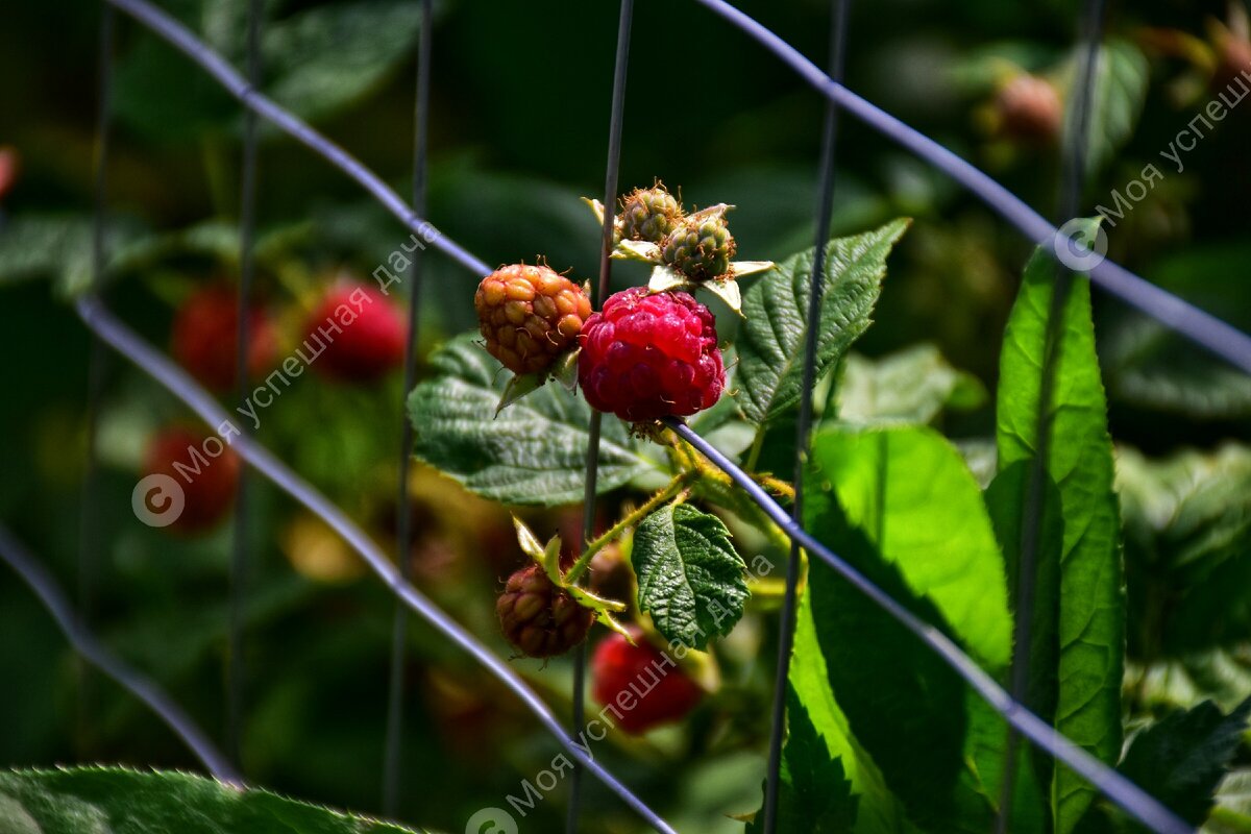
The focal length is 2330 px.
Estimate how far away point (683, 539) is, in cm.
28.5
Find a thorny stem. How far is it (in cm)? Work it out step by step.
Pixel: (627, 524)
Edge pixels: (564, 577), (693, 470)
Span in pixels = √((693 − 564)² + (577 − 470)²) = 168 px
Actual span ≈ 2.0 cm
Depth = focal length × actual span / span in pixels = 2330 × 2.0 / 168 = 27.7 cm
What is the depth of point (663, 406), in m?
0.280
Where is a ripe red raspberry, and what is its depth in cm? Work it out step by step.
Pixel: (651, 357)
Edge pixels: (578, 357), (719, 358)
Span in pixels = √((719 − 578)² + (358 − 357)²) = 141 px
Actual span ≈ 1.7 cm
Depth = focal length × actual span / span in pixels = 2330 × 1.7 / 141 = 28.1 cm
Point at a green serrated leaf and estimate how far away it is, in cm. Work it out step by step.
Pixel: (515, 434)
Edge pixels: (411, 394), (665, 469)
Span in pixels = √((665 − 411)² + (469 − 394)²) = 265 px
Actual span ≈ 3.7 cm
Depth = focal length × actual span / span in pixels = 2330 × 3.7 / 265 = 32.5 cm
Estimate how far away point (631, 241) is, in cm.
28.8
